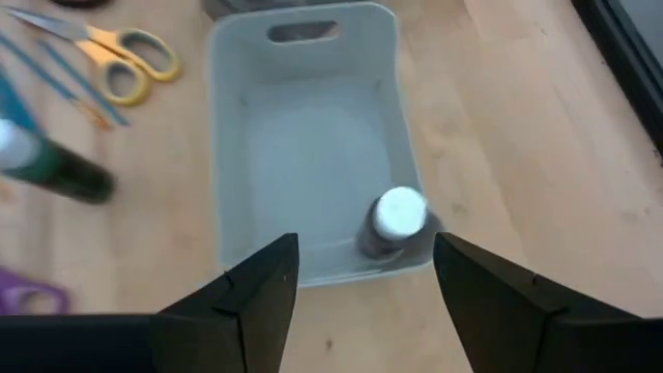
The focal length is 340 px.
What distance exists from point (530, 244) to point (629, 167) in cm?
12.4

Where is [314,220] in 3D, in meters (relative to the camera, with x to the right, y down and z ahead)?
(-0.015, 0.026, 0.282)

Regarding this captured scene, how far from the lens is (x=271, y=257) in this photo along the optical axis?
8.5cm

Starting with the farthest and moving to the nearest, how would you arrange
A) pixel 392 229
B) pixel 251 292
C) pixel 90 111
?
pixel 90 111 → pixel 392 229 → pixel 251 292

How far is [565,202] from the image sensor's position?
293 millimetres

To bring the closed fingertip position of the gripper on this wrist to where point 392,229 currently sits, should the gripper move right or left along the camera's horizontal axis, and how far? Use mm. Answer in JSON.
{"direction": "right", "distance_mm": 21}

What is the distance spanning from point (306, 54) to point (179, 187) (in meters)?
0.156

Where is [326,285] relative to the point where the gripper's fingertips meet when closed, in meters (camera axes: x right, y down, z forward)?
(-0.015, 0.058, 0.159)

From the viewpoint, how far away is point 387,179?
11.54 inches

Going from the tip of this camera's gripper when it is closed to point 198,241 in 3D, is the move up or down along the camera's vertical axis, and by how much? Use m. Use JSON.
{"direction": "down", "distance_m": 0.025}

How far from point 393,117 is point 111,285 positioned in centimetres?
26.4

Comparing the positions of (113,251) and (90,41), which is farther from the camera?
(90,41)

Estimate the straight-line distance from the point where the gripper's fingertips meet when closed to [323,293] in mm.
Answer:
171

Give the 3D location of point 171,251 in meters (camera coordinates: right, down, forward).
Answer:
(-0.132, 0.051, 0.274)

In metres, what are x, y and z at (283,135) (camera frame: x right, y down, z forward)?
(-0.045, -0.049, 0.304)

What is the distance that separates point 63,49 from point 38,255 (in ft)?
0.656

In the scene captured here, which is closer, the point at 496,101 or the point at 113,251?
the point at 113,251

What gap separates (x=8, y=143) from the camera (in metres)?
0.195

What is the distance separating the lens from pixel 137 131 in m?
0.303

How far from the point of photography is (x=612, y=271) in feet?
0.906

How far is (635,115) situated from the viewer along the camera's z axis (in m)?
0.317

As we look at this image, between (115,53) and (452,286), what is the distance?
0.363 meters

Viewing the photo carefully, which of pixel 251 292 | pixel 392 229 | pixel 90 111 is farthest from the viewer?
pixel 90 111

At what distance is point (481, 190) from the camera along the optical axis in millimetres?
295

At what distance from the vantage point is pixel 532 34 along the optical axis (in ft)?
1.125

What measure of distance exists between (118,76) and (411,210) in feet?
1.002

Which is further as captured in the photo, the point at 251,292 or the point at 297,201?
the point at 297,201
